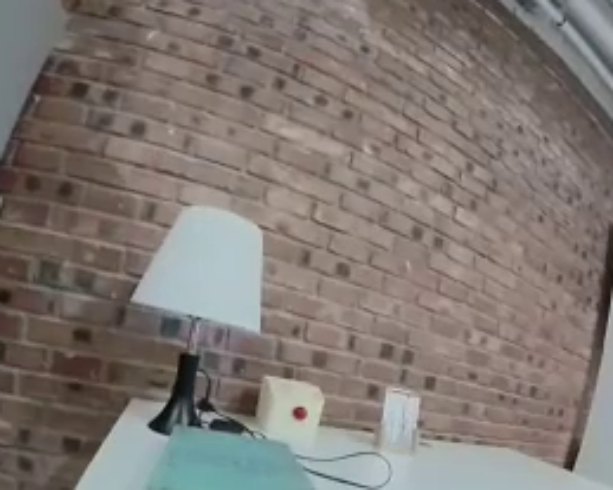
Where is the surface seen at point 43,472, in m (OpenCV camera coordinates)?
(-0.581, 0.425, 0.564)

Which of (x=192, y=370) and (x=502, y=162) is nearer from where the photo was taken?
(x=192, y=370)

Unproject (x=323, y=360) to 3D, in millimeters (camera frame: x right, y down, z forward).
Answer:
(39, 278, 839)

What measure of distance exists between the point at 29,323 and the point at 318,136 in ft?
2.551

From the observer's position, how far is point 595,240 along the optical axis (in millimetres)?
1420

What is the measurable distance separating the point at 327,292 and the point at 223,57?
628 millimetres

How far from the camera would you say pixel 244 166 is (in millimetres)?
864

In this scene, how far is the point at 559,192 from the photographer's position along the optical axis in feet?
4.395

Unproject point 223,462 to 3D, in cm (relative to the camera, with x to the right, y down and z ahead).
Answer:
(-9.6, 22.7, 33.1)

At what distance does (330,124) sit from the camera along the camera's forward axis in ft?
3.176

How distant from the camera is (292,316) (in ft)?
2.735

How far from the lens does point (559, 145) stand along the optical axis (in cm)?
139.5

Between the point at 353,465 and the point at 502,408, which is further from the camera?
the point at 502,408

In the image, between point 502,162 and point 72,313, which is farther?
point 502,162

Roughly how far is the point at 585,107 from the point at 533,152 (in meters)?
0.664

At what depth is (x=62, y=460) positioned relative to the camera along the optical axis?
0.586m

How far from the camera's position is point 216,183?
2.733 ft

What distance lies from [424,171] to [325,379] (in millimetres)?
664

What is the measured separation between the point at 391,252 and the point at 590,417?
1.233 metres

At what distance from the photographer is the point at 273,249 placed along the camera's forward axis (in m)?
0.850

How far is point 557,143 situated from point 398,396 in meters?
1.341

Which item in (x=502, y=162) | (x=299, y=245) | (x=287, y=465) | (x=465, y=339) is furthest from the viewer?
(x=502, y=162)

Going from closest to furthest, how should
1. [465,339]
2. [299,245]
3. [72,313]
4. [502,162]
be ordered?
1. [72,313]
2. [299,245]
3. [465,339]
4. [502,162]
